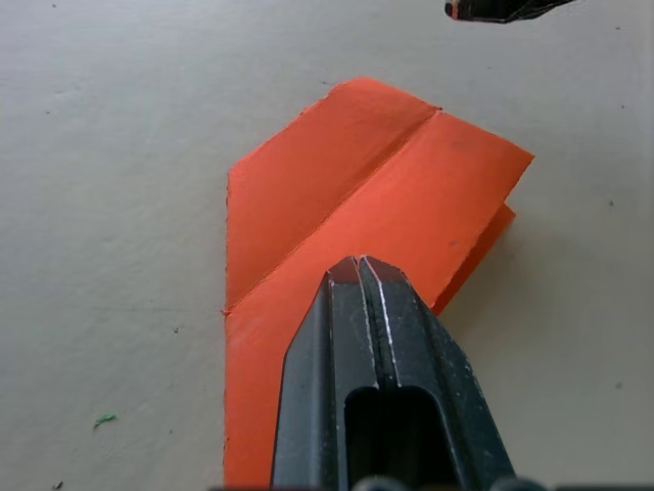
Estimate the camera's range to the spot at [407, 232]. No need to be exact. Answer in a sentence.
Measured from the camera, the spot at [407, 232] is 119 mm away.

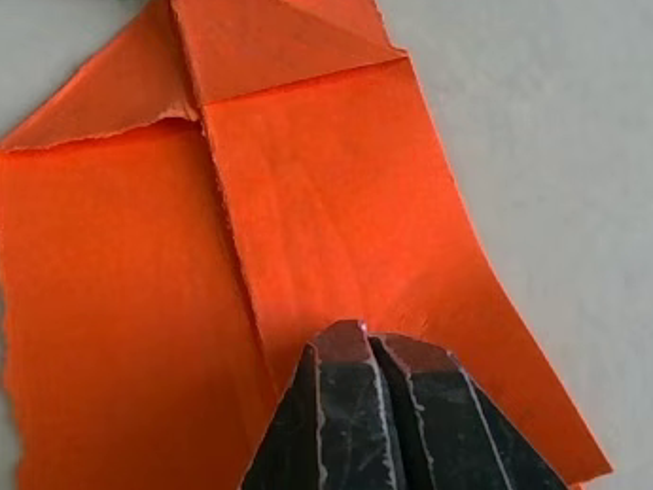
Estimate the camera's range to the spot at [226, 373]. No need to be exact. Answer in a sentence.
Measured from the camera, the spot at [226, 373] is 104 mm away.

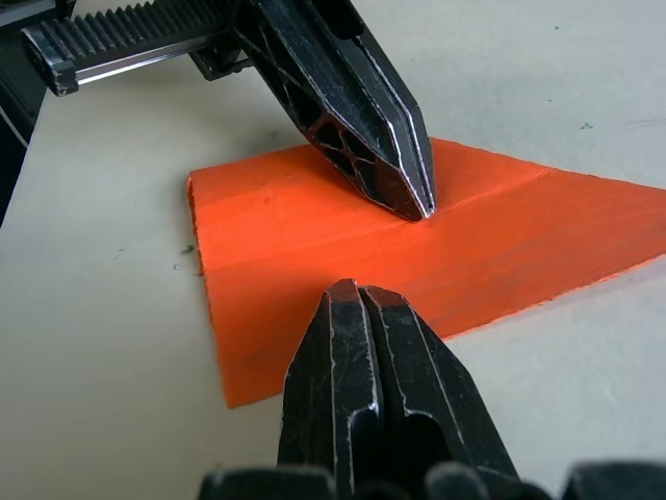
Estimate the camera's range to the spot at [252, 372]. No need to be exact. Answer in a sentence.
Measured from the camera, the spot at [252, 372] is 95 mm away.

